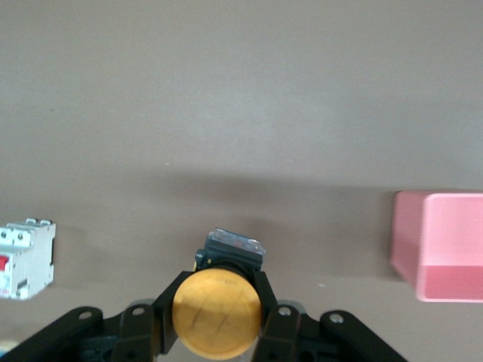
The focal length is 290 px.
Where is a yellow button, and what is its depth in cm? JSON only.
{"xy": [216, 308], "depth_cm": 12.2}
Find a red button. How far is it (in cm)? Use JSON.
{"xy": [4, 259], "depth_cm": 28.5}
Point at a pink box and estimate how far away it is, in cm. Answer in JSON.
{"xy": [436, 256], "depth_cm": 35.3}
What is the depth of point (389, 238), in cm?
35.2
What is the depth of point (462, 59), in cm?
32.7
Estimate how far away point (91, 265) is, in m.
0.355
